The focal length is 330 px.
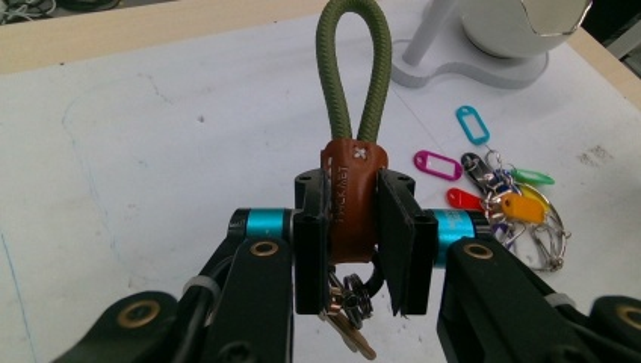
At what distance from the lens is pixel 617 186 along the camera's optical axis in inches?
13.95

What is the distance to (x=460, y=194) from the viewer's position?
29.4cm

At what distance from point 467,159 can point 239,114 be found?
0.22 meters

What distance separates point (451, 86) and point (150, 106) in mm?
306

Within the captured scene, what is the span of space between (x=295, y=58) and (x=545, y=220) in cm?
28.3

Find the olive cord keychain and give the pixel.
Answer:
(353, 188)

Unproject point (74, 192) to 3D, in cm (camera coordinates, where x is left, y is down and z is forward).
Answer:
(17.2, 0.8, 22.7)

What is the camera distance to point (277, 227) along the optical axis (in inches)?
3.27

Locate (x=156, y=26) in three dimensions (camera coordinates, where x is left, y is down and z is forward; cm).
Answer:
(16.0, -15.1, 31.7)

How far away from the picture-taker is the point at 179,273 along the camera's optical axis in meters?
0.22

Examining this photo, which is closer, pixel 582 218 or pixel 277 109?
pixel 277 109

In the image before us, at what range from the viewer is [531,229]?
0.969ft

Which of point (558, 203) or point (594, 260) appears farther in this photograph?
point (558, 203)

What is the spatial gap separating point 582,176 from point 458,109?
0.15 metres

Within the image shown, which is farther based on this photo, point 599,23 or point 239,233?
point 599,23

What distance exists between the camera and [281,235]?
0.271 ft

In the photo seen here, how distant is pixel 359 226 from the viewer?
0.10m

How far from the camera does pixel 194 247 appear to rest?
22.8 cm
